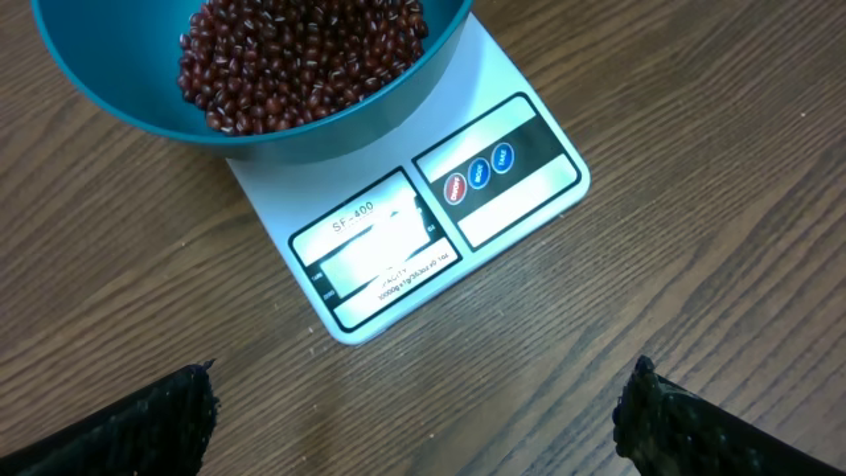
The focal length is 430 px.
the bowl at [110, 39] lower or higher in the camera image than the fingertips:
higher
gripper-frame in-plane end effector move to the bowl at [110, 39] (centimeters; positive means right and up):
(-12.9, 6.9)
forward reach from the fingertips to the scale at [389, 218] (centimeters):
12.4
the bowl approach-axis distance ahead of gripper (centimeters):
12.2
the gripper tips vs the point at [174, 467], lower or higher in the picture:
higher
